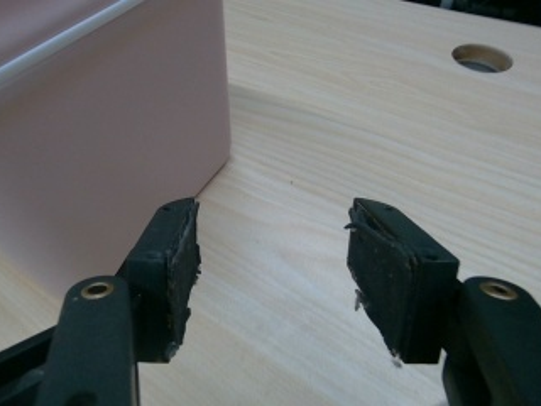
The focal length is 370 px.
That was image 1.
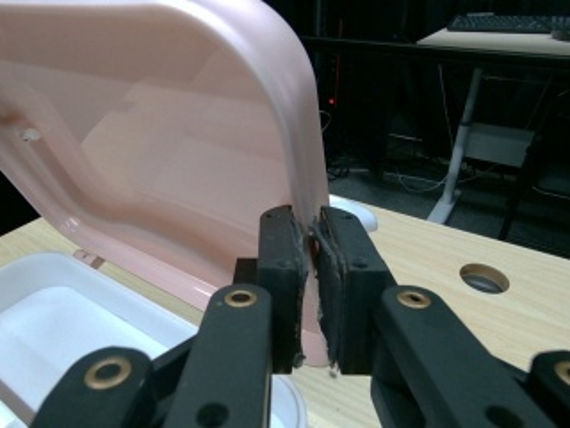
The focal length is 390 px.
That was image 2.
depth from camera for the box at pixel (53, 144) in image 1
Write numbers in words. twelve centimetres
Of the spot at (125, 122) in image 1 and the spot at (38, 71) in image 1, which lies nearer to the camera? the spot at (38, 71) in image 1
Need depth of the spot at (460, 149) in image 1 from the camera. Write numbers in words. twenty-seven centimetres
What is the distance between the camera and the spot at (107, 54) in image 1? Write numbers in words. thirteen centimetres
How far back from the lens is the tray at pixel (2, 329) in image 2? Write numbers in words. twenty-three centimetres
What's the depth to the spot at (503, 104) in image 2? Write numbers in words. one hundred fifty-three centimetres
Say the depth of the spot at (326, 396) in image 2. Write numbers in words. thirty-one centimetres
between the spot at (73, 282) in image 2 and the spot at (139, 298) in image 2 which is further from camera the spot at (73, 282) in image 2
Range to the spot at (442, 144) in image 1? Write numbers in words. twenty-seven centimetres
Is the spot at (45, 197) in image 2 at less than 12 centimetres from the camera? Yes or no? no
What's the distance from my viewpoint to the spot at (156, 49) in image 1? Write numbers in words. fifteen centimetres
